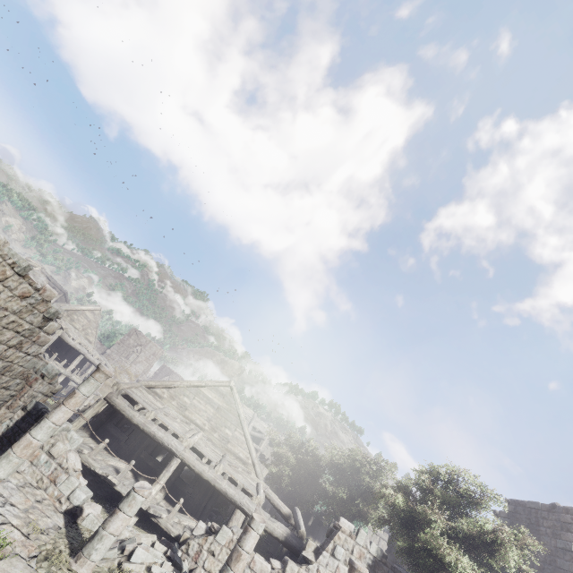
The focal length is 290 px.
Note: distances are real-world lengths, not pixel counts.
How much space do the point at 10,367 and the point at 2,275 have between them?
398 centimetres

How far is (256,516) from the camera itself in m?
8.88

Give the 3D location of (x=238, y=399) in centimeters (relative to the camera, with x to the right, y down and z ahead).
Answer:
(-284, 671, 1697)

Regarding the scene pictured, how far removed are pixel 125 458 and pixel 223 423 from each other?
4900 millimetres

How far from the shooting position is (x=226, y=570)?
7.95 metres

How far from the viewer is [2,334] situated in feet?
27.3

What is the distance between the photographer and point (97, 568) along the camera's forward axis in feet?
25.4

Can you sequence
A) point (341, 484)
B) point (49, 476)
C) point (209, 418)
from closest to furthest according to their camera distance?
point (49, 476)
point (209, 418)
point (341, 484)

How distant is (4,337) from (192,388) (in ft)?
32.6

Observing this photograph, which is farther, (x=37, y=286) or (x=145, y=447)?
(x=145, y=447)

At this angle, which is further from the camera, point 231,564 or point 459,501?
point 459,501

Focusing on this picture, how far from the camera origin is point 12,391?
10289mm

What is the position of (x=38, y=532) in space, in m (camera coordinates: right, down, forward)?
(-6.78, 6.74, 7.85)

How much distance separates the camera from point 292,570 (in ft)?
33.8

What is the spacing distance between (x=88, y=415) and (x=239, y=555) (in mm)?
9332

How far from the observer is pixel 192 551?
993 centimetres

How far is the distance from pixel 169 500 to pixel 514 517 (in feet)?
66.8

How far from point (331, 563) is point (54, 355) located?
25775mm

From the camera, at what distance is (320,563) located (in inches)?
421

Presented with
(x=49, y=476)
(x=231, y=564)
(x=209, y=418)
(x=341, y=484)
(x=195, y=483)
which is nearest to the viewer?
(x=231, y=564)

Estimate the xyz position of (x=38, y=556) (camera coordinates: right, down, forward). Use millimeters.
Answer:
(-6094, 6621, 7027)

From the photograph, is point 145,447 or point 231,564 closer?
point 231,564

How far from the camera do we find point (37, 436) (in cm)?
840
